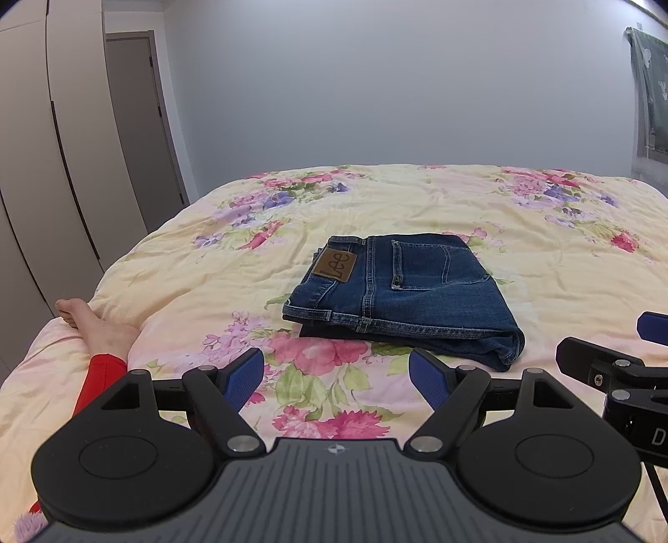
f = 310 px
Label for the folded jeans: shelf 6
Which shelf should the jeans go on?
Shelf 6
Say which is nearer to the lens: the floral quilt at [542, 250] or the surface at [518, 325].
the surface at [518, 325]
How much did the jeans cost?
Can't tell from the photo
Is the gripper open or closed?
The gripper is open.
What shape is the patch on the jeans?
Roughly rectangular
